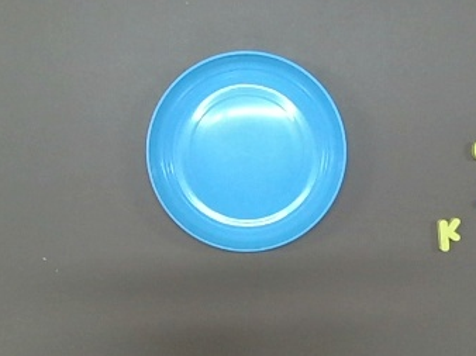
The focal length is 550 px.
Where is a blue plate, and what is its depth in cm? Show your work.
Pixel: (247, 134)
Edges: (246, 51), (246, 251)
Size in the image = 251 - 51 = 200 px
Physical size ≈ 19.8 cm
Distance from the camera = focal length × physical size / size in the image = 550 × 19.8 / 200 = 54.5 cm
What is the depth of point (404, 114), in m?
0.561
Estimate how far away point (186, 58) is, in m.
0.553
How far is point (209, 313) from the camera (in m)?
0.580
